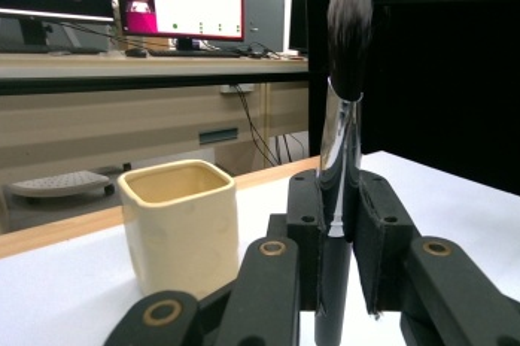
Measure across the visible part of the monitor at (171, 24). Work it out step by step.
Actual span ≈ 61.1 cm
Edge pixels: (121, 24), (243, 24)
Apparent span = 243 - 121 = 122 px
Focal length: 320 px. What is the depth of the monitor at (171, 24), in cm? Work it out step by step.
Depth = focal length * actual span / apparent span = 320 * 61.1 / 122 = 160.3 cm
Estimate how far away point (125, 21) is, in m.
1.534
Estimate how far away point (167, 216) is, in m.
0.234
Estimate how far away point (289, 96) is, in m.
1.818
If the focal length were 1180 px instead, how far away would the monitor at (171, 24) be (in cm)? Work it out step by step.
Depth = focal length * actual span / apparent span = 1180 * 61.1 / 122 = 591.0 cm
